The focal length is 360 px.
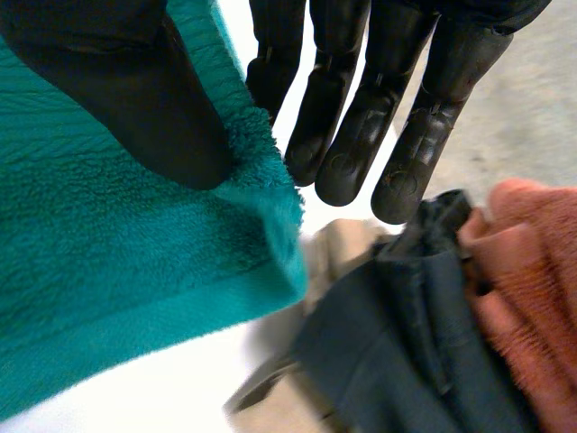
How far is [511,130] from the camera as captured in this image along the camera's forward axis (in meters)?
0.576

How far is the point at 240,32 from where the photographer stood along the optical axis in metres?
0.251

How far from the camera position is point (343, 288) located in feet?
0.444

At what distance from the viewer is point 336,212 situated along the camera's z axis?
30.6cm
